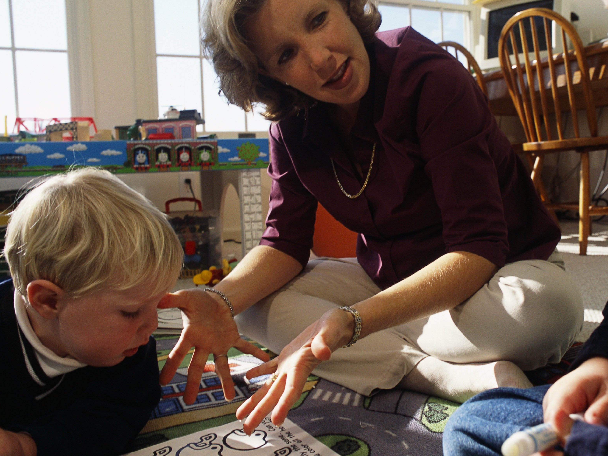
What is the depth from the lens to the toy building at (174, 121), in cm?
219.7
